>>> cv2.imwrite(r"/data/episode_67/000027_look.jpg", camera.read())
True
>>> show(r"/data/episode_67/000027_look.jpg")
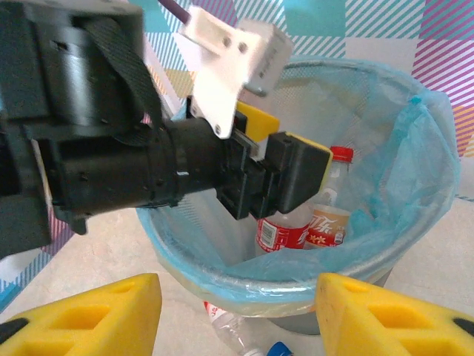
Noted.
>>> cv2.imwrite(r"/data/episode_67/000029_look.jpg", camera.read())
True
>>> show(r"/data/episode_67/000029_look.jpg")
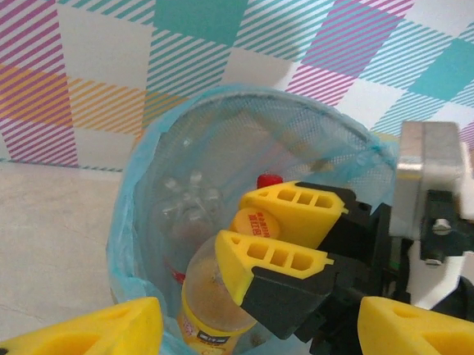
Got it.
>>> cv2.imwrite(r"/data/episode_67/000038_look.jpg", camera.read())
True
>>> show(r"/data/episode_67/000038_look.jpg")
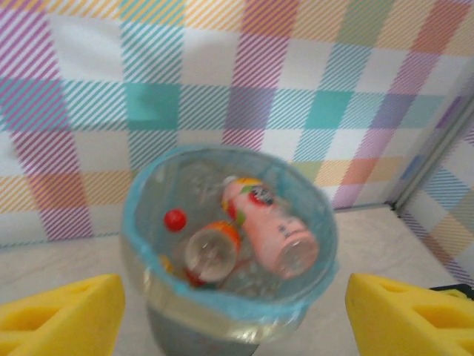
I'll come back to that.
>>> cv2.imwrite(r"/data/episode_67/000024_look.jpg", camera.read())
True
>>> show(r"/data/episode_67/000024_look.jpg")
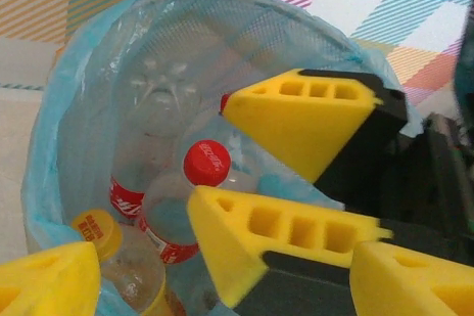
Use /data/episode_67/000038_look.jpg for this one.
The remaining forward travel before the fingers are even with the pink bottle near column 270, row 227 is eight inches.
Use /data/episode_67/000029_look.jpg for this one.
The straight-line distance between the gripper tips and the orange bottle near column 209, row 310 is six inches.
